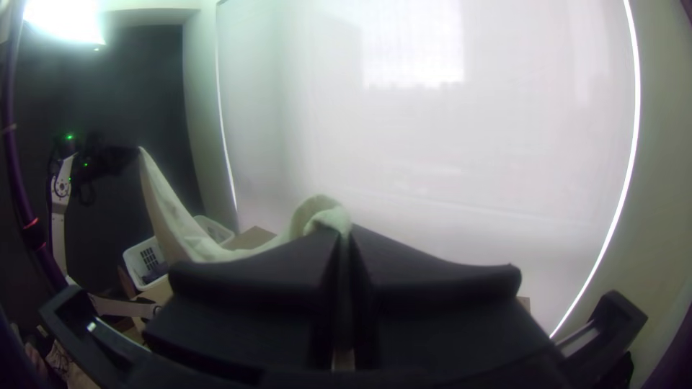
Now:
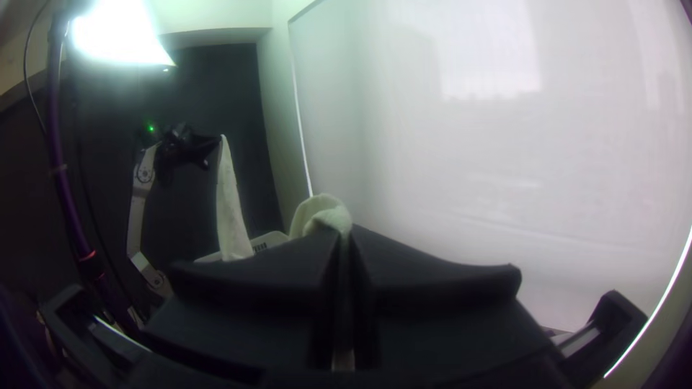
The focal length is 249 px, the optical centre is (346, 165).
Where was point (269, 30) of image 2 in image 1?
[197, 12]
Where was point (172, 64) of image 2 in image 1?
[103, 43]
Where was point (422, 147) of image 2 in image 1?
[339, 127]
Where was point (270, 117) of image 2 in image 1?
[191, 103]
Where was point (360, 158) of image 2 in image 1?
[278, 141]
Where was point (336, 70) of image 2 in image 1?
[259, 54]
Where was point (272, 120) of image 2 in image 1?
[193, 106]
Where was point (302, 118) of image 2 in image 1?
[223, 102]
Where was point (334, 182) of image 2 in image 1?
[254, 166]
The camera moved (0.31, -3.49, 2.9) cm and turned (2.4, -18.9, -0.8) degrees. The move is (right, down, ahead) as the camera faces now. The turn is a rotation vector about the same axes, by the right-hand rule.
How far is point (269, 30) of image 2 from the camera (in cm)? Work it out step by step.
In image 1: (197, 12)
Lens distortion: too large to triangulate
Estimated depth ~ 147.1 cm
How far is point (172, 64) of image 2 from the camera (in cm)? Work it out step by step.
In image 1: (103, 43)
Lens distortion: too large to triangulate
Estimated depth ~ 82.1 cm
